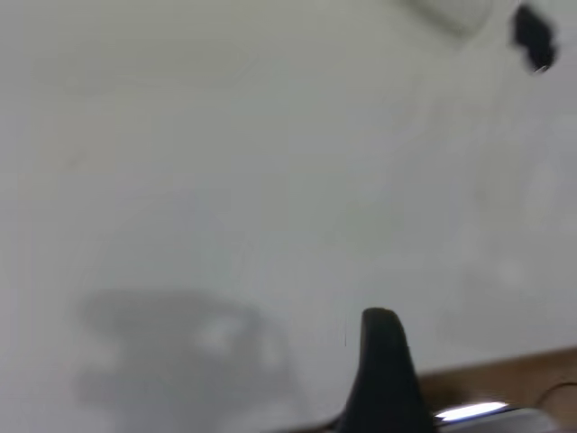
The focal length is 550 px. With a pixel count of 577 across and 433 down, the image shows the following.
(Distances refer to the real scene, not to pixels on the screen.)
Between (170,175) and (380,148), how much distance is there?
0.607 ft

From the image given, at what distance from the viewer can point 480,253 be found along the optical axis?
0.494 meters

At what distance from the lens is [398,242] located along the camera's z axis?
0.484m

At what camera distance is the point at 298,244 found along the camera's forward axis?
1.543 feet

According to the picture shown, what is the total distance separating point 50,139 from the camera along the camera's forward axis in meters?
0.451

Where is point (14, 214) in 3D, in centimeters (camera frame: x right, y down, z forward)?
(-22.0, -0.7, 43.9)

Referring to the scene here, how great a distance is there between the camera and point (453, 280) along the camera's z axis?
0.487 metres

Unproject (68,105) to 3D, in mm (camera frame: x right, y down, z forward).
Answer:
(-185, -97, 457)

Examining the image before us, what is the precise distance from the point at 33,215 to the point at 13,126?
0.244 feet

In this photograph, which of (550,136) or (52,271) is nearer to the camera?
(52,271)

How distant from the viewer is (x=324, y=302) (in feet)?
1.532

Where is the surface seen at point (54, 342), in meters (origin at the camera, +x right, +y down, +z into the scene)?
(-0.185, 0.092, 0.430)

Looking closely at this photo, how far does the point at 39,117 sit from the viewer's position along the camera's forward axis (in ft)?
1.483

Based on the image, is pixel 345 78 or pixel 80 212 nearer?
pixel 80 212

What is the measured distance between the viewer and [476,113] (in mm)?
511

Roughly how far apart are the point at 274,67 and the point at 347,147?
96mm

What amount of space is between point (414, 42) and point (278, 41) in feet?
0.414

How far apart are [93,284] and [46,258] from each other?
0.041 metres

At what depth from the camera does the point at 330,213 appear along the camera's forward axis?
0.478 metres

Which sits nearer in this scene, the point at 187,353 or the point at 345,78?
the point at 187,353

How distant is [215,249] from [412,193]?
0.180 m
